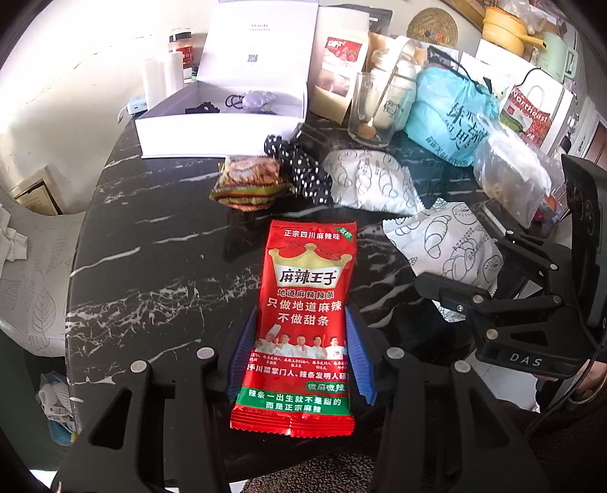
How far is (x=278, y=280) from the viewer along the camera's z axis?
0.134m

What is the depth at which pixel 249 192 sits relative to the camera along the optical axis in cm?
18.2

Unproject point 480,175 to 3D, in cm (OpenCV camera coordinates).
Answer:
(34.4, -13.4, 33.4)

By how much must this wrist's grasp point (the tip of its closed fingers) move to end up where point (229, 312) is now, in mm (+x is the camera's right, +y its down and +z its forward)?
(-50, 13, 25)

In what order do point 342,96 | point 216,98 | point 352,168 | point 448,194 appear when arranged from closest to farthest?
point 352,168, point 448,194, point 342,96, point 216,98

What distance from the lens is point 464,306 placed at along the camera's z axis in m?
0.113

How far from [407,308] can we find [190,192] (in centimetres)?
23.9

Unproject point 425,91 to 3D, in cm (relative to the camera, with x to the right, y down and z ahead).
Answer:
(22.8, -28.1, 31.2)

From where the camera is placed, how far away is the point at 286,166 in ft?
0.665

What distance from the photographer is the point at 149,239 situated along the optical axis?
0.183 m

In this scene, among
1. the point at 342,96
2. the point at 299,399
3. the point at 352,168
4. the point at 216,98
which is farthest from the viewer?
the point at 216,98

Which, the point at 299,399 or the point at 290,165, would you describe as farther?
the point at 290,165

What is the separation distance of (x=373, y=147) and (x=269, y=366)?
348 millimetres

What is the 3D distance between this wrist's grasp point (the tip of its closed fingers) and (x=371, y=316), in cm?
6.9

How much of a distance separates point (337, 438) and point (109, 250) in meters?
0.247

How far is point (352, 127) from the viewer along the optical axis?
33.4cm

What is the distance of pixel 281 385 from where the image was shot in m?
0.096

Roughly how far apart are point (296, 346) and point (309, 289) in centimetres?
3.3

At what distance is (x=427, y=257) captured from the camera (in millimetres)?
140

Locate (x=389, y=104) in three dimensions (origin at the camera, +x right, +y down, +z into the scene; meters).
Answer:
(0.138, -0.218, 0.295)

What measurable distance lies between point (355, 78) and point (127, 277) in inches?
16.63

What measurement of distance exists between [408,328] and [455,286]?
58mm

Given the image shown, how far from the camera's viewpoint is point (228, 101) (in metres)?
0.390

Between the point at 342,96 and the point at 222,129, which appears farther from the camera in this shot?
the point at 342,96

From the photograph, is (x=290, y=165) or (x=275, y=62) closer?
(x=290, y=165)

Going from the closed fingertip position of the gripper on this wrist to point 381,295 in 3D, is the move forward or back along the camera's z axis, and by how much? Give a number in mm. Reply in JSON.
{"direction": "forward", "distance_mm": 49}

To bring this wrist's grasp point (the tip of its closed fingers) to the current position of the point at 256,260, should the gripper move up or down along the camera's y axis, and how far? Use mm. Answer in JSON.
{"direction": "up", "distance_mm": 22}
